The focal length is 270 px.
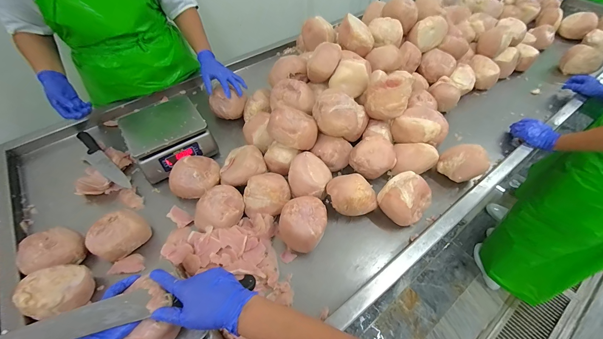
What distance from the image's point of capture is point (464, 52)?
106.5 cm

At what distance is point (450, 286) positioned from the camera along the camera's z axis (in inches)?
55.56

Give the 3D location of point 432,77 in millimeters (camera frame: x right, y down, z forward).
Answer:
(502, -355, 1033)

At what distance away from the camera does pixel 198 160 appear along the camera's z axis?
76.7cm

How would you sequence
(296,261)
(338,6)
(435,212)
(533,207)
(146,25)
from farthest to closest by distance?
1. (338,6)
2. (533,207)
3. (146,25)
4. (435,212)
5. (296,261)

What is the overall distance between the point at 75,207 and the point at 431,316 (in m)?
1.531

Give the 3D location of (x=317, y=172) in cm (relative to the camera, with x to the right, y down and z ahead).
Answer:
(4.3, 0.9, 73.3)

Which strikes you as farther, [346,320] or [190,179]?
[190,179]

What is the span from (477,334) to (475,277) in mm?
280

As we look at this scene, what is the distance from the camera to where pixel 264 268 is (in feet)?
2.142

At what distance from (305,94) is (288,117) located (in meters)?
0.120

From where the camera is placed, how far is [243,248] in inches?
25.85

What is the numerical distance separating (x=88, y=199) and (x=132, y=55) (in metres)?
0.476

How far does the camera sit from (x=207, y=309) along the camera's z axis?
0.408 metres

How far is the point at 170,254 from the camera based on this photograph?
0.667 meters

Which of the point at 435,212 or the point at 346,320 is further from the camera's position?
the point at 435,212

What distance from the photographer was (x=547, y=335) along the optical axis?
128.1 centimetres

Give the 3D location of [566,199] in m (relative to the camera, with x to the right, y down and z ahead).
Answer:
(0.950, 0.106, 0.962)

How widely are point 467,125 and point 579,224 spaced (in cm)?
52.0

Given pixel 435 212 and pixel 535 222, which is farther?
pixel 535 222

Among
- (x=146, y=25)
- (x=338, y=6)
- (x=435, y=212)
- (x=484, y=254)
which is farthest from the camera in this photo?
(x=338, y=6)

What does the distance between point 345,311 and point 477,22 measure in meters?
1.256

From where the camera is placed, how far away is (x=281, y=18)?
1.663 metres
